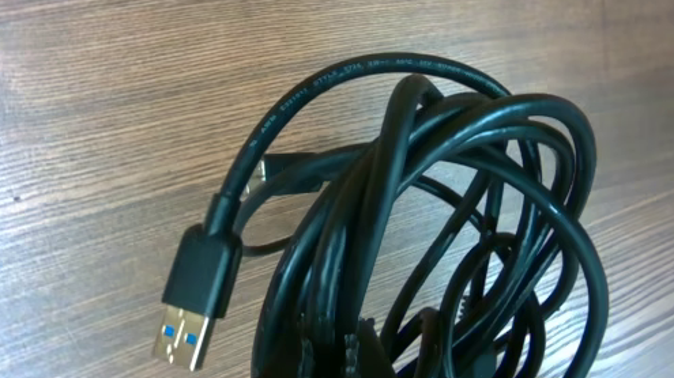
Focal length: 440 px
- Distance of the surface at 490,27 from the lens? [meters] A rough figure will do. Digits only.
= 0.33
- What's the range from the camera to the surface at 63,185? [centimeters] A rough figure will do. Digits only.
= 23
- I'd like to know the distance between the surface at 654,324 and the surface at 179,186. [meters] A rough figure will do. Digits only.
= 0.47
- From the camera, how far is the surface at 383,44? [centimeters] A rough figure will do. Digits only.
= 30
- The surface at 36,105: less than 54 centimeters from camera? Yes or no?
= Yes.
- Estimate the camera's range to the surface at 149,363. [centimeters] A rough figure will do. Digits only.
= 25
